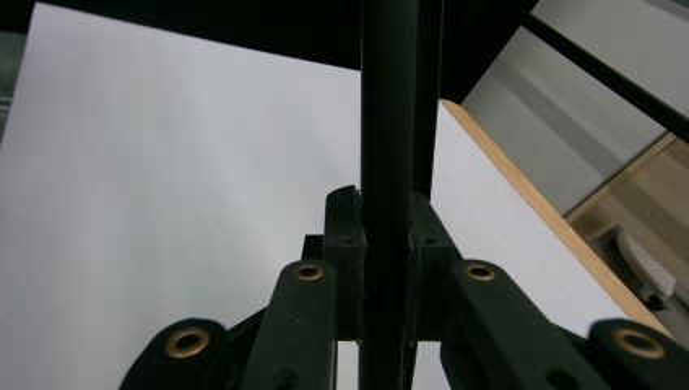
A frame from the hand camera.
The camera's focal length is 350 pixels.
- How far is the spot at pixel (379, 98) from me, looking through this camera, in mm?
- Around 76 mm.
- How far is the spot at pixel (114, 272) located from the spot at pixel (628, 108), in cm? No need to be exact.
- Around 152 cm.
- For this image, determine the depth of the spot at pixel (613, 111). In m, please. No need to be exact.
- Around 1.22 m.
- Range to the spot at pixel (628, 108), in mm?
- Around 1185 mm.
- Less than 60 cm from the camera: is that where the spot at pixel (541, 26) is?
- Nope.
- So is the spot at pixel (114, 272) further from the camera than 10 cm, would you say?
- Yep.
